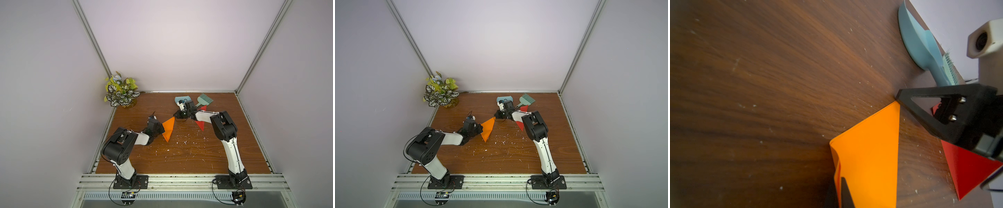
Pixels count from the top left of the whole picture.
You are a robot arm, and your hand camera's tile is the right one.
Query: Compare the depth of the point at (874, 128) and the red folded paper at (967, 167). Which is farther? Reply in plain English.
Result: The red folded paper at (967, 167) is farther.
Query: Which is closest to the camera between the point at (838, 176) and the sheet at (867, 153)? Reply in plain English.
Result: The point at (838, 176) is closer to the camera.
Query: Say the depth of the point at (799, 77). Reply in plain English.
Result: 3.9 inches.
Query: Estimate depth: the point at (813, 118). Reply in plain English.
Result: 3.9 inches.
